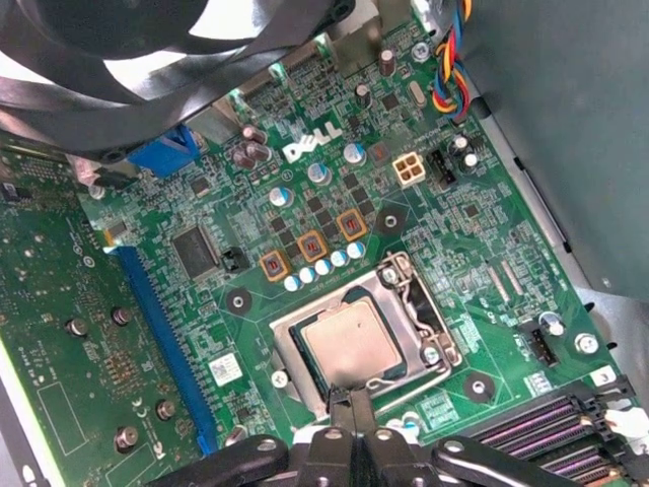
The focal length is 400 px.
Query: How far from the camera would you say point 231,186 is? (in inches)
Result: ~7.1 in.
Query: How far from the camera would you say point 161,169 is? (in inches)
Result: ~7.0 in.
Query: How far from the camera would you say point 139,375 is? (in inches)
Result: ~6.1 in.
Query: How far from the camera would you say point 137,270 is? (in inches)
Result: ~7.2 in.
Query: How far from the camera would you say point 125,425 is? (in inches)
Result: ~5.4 in.
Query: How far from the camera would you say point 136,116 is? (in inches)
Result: ~4.8 in.
